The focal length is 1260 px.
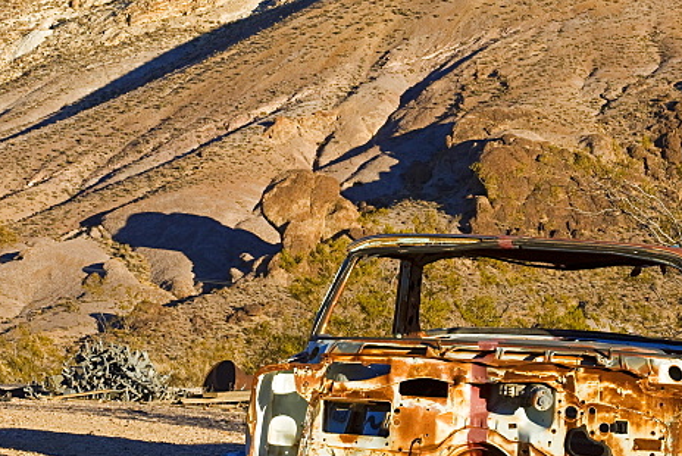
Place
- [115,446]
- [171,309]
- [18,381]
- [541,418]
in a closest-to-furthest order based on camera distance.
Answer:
[541,418]
[115,446]
[18,381]
[171,309]

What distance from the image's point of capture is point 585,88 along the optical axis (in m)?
41.5

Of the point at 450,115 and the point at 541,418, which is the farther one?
the point at 450,115

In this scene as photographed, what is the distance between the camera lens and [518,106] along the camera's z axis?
39.8 metres

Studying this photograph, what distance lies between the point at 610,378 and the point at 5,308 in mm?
28969

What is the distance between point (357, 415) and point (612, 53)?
4029cm

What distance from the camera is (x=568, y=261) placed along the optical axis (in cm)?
672

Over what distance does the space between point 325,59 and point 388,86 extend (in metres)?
3.78

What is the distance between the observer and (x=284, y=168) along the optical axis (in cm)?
4030

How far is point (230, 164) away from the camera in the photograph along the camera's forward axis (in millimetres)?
39939

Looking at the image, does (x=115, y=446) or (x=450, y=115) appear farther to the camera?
(x=450, y=115)

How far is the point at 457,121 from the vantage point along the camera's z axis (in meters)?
39.1

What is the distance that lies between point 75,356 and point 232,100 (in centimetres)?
2842

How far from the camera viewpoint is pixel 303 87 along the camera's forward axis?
46011 mm

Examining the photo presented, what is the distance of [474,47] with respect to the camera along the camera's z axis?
46876 millimetres

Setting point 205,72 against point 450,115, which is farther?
point 205,72

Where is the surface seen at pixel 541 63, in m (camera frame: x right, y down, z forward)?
(7.00, -5.72, 43.86)

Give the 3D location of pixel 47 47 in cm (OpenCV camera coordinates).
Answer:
(-1408, -866, 6151)

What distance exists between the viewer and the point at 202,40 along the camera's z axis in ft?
188

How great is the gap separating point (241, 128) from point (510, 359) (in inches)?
1521

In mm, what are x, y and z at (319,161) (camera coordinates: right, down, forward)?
(-686, -2178, 41224)

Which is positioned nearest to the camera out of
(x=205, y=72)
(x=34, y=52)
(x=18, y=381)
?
(x=18, y=381)

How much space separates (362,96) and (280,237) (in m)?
10.9
